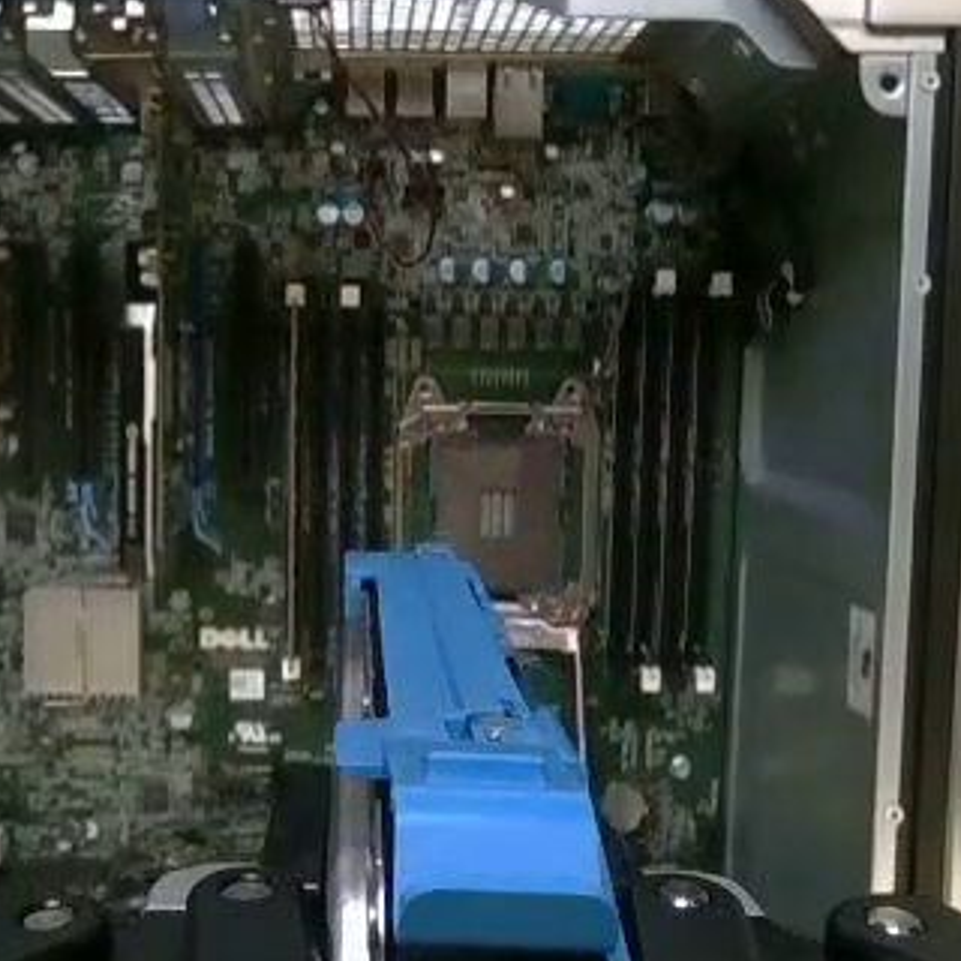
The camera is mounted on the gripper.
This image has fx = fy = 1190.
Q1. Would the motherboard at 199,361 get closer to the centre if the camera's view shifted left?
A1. Yes.

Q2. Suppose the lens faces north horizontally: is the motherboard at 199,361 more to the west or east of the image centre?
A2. West.

